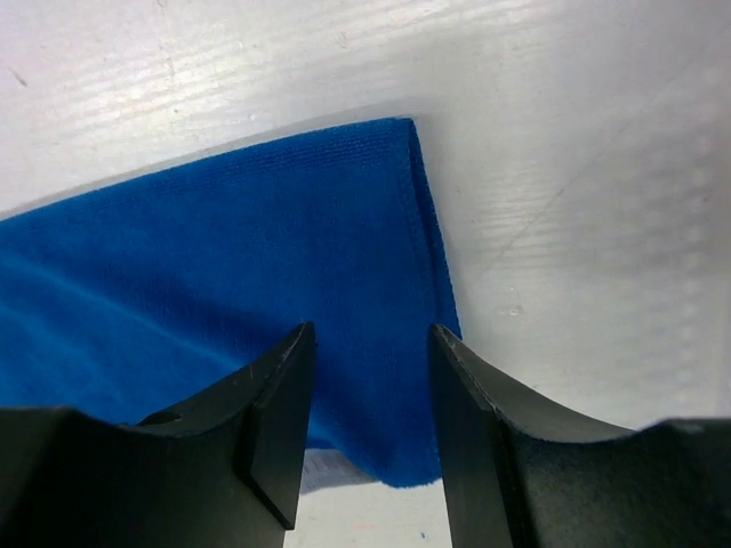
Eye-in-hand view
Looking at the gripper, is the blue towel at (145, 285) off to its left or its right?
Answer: I'm going with left.
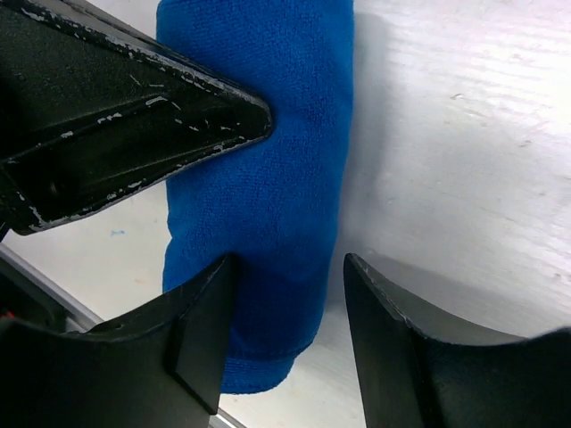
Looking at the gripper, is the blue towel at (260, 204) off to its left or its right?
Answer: I'm going with left.
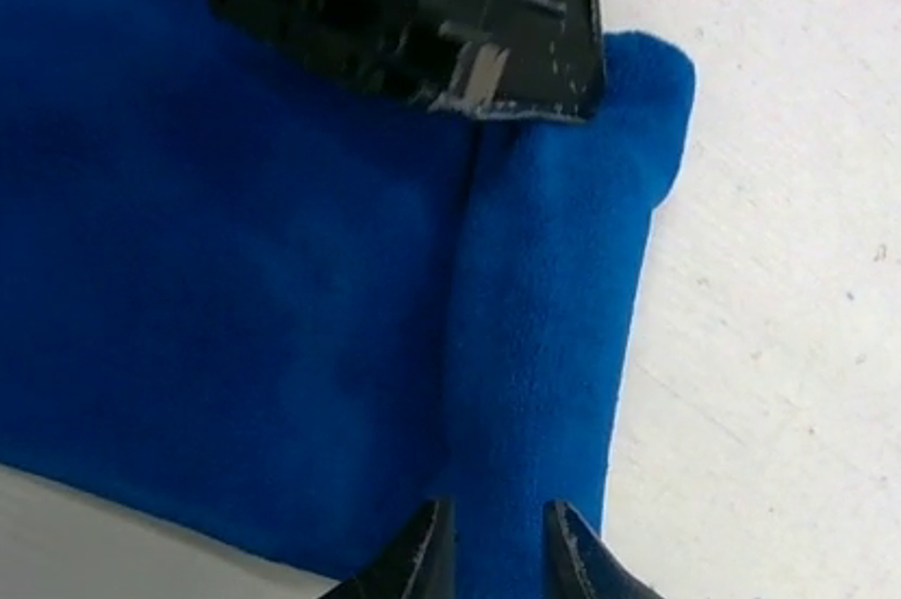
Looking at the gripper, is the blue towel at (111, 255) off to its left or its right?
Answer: I'm going with left.
